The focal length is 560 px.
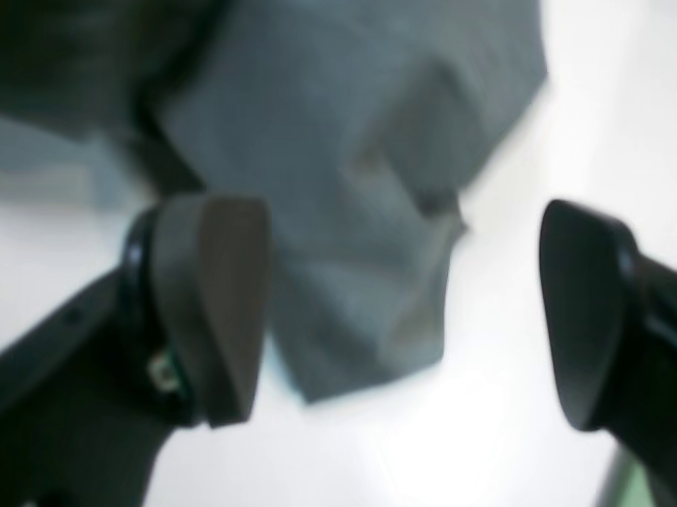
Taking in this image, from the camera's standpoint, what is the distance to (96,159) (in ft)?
0.696

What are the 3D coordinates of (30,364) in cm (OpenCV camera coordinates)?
(-3.6, 1.3, 7.0)

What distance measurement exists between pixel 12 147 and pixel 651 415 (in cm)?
21.1

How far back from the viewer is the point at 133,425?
8.3 cm

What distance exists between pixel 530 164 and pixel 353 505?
0.610 ft

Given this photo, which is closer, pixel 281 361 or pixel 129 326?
pixel 129 326

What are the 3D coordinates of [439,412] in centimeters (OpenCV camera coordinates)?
(5.0, 7.8, 26.5)

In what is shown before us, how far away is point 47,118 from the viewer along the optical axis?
0.625 ft

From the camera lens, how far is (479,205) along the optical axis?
26.4 cm

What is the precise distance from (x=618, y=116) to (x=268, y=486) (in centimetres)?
25.6

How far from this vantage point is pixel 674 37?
29.8cm

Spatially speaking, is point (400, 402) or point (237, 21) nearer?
point (237, 21)

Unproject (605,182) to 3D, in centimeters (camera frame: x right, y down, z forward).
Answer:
(14.5, -3.9, 28.8)

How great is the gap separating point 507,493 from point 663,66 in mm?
251

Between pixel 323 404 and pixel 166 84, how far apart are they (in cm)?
14.2

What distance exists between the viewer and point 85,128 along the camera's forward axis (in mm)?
199

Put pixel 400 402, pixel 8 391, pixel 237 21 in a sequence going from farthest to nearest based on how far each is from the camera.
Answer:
pixel 400 402, pixel 237 21, pixel 8 391

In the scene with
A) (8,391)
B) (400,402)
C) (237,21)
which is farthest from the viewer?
(400,402)

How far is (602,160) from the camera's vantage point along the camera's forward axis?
0.940ft

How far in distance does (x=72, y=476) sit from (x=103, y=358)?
1.5cm

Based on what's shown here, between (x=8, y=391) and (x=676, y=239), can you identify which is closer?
(x=8, y=391)

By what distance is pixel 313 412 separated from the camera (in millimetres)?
245

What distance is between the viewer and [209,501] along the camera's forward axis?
0.764ft
